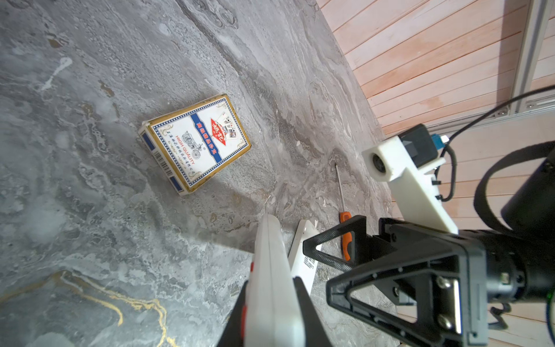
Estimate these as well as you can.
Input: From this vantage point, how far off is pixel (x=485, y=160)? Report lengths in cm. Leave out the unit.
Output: 67
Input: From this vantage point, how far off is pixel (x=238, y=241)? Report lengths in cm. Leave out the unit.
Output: 21
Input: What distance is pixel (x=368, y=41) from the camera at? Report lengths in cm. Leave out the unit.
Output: 56
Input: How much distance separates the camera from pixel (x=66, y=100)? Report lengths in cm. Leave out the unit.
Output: 13
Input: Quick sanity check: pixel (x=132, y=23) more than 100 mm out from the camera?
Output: Yes.
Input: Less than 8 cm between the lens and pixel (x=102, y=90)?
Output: No.
